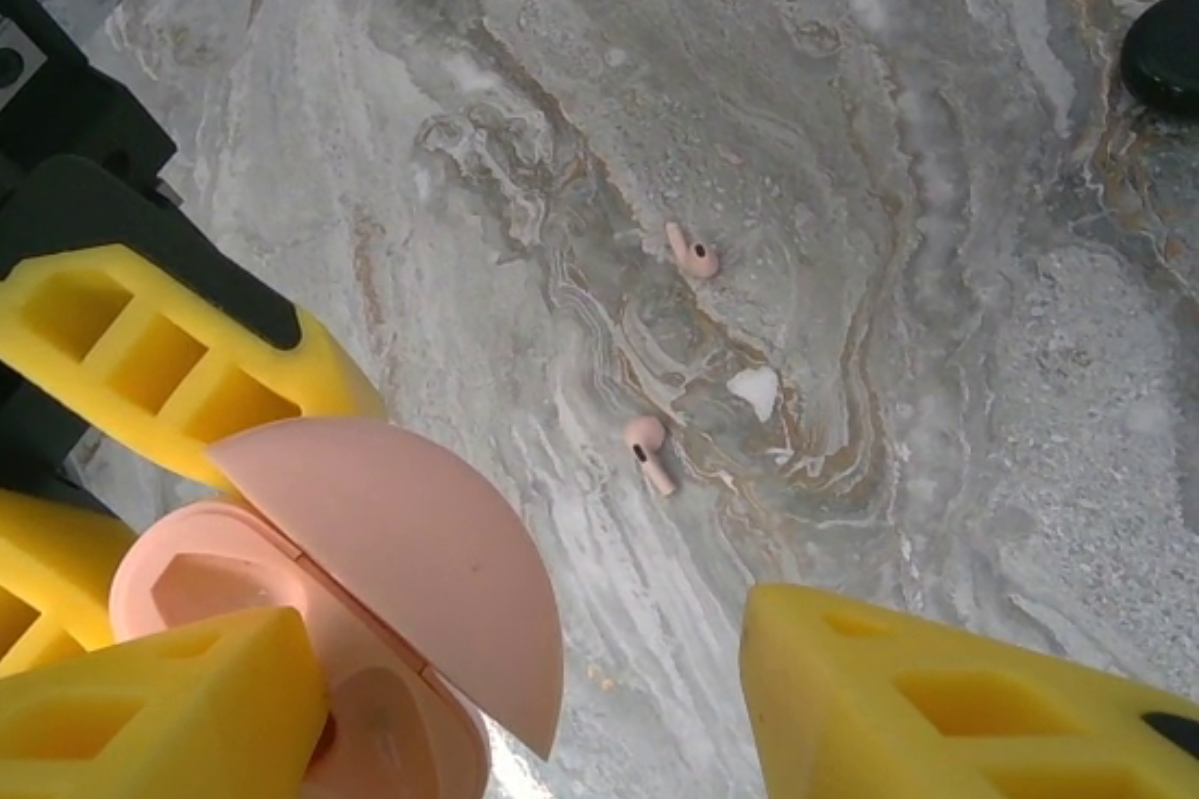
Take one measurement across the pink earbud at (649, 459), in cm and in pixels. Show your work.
Real size ≈ 2.7 cm
Edges: (642, 419), (655, 488)
Size in pixels = √((655 - 642)² + (488 - 419)²) = 70 px
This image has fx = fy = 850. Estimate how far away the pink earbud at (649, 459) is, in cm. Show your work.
Distance from the camera = focal length × real size / size in pixels = 850 × 2.7 / 70 = 32.8 cm
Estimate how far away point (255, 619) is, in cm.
8.3
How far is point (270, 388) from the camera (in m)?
0.108
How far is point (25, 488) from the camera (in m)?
0.131
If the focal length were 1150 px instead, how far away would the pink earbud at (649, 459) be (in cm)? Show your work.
Distance from the camera = focal length × real size / size in pixels = 1150 × 2.7 / 70 = 44.4 cm
